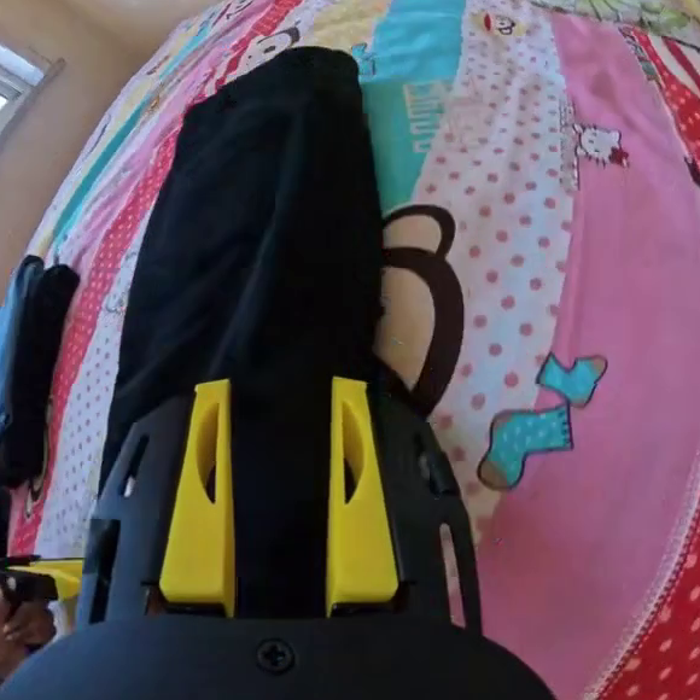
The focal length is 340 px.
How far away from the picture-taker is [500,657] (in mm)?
42

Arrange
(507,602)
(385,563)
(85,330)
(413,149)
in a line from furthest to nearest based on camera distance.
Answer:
(85,330) > (413,149) > (507,602) > (385,563)

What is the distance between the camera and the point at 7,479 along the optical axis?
0.306 meters

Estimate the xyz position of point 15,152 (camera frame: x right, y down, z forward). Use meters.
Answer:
(-1.108, -0.776, 0.689)

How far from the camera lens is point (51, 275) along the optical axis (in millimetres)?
368

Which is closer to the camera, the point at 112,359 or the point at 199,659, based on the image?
the point at 199,659

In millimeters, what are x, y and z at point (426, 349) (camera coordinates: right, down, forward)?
(44, -1, 194)

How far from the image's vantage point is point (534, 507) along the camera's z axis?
0.490 ft

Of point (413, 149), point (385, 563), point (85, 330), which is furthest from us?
point (85, 330)

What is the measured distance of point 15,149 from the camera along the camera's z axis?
0.684 m

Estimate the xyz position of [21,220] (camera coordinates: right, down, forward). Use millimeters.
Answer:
(-1123, -527, 780)

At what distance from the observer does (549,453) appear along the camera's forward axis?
0.155 meters

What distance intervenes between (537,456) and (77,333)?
50.1cm

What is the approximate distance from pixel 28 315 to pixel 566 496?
2.009 feet

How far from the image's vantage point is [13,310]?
0.339 metres

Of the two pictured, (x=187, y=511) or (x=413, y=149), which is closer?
(x=187, y=511)

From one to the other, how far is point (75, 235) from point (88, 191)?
0.128 m

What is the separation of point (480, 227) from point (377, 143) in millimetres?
118

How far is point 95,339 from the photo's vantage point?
326mm

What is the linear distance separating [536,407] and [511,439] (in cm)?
2.1

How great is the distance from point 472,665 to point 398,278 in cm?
19.8

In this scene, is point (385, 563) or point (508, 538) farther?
point (508, 538)

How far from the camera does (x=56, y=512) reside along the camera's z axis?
0.282 m
